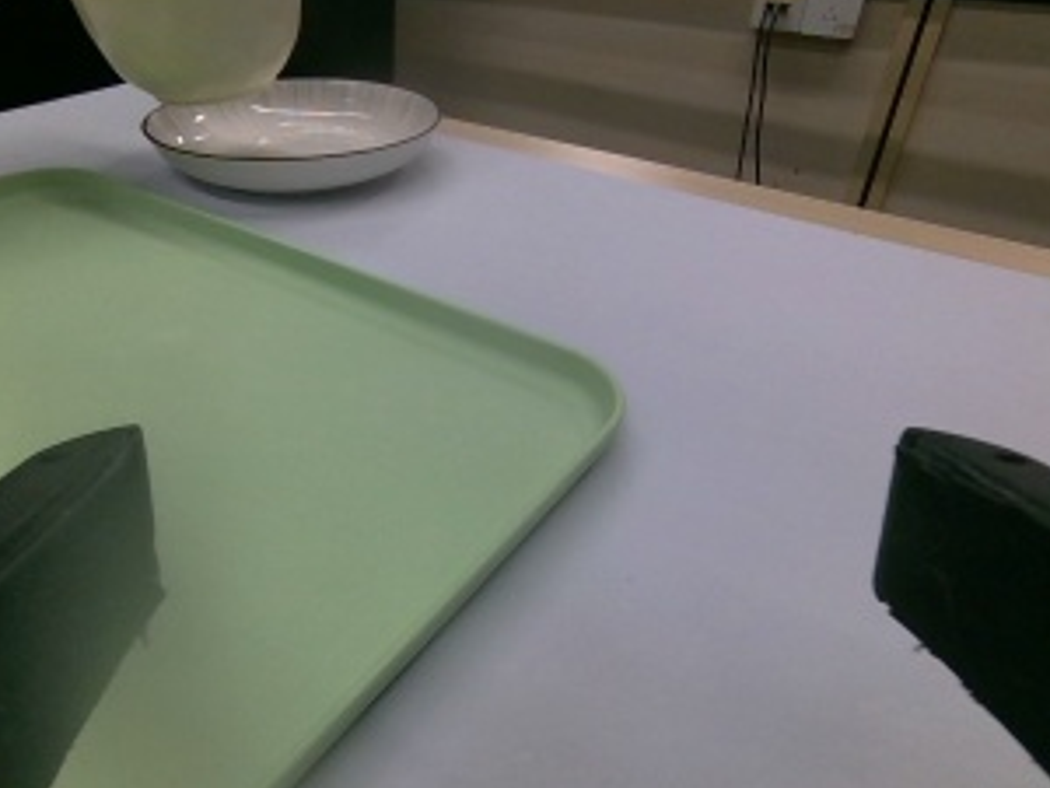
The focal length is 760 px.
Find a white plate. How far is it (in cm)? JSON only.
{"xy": [320, 131], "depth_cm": 51.0}
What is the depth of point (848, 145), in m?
1.354
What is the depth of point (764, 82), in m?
1.380
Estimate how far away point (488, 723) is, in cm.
17.4
